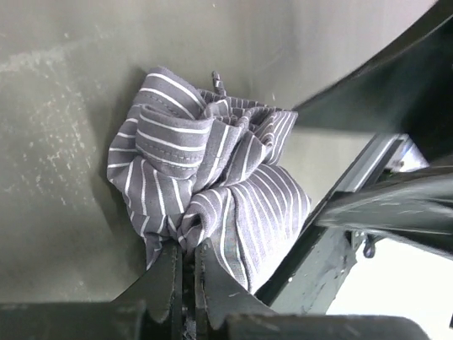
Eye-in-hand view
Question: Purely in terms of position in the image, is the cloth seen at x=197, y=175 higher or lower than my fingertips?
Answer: higher

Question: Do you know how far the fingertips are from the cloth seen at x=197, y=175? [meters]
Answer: 0.036

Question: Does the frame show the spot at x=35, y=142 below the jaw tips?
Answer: no

